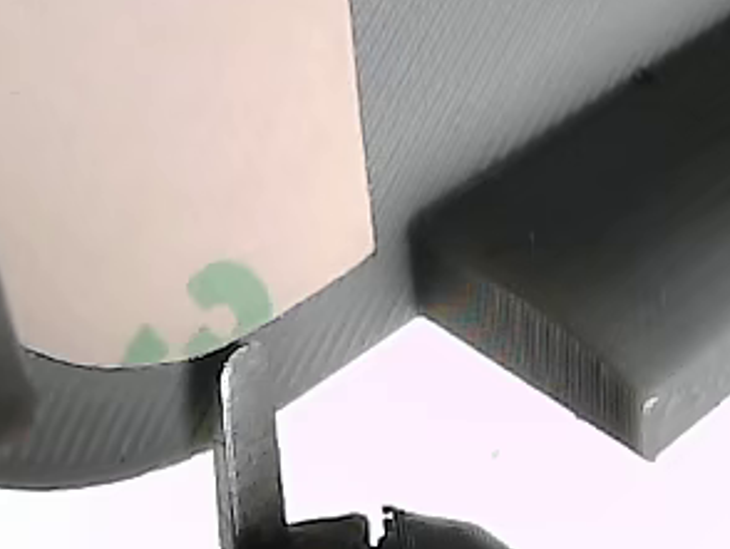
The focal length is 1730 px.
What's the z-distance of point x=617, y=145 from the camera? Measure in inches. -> 4.8 in
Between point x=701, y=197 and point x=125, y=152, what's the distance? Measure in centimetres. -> 4.3 cm
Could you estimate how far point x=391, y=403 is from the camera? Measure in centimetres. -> 22.0 cm
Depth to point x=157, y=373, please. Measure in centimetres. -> 10.5 cm
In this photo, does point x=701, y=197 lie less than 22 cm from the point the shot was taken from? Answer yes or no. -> Yes
